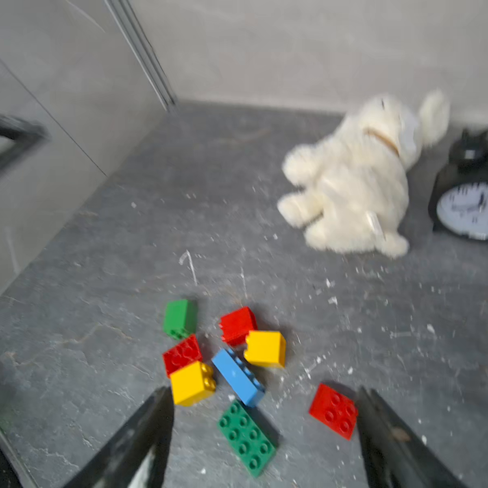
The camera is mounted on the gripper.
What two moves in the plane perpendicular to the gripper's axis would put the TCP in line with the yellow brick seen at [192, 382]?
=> 9.1 cm left / 18.7 cm down
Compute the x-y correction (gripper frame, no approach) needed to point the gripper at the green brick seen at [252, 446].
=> 1.9 cm left / 21.1 cm down
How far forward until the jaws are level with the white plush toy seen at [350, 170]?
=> Roughly 24.3 cm
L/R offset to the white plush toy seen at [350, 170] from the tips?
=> 8.7 cm right
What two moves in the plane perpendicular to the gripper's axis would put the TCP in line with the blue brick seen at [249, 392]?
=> 2.3 cm left / 17.9 cm down
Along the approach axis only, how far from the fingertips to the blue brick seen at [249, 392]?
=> Roughly 13.6 cm
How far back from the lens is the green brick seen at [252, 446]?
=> Roughly 28.1 cm
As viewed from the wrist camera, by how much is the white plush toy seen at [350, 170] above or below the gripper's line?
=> 2.2 cm up
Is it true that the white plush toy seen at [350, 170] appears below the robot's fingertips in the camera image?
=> No
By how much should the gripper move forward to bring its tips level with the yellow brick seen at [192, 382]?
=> Roughly 15.5 cm
